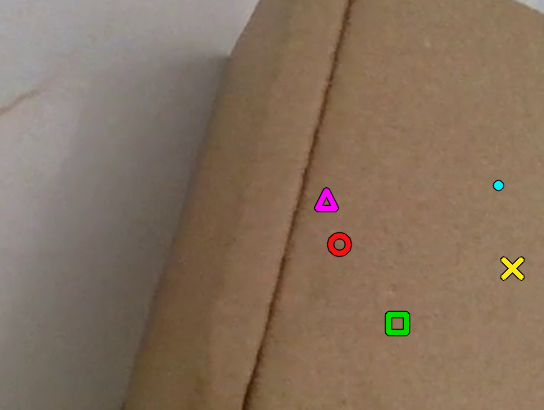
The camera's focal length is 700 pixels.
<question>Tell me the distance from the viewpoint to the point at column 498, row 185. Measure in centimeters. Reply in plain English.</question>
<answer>Around 10.9 centimetres.</answer>
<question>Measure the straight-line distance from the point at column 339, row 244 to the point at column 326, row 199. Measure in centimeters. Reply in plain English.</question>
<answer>Looks like 0.6 centimetres.</answer>
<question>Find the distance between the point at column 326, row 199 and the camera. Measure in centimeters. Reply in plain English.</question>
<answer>I'd say 9.6 centimetres.</answer>
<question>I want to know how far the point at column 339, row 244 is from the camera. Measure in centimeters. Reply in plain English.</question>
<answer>Depth: 9.5 centimetres.</answer>
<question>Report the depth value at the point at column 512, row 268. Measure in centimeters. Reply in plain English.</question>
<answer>10.8 centimetres.</answer>
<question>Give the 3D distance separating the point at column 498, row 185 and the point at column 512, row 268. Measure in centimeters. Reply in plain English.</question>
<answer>I'd say 1.3 centimetres.</answer>
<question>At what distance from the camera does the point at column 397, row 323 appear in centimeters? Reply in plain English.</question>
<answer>I'd estimate 9.7 centimetres.</answer>
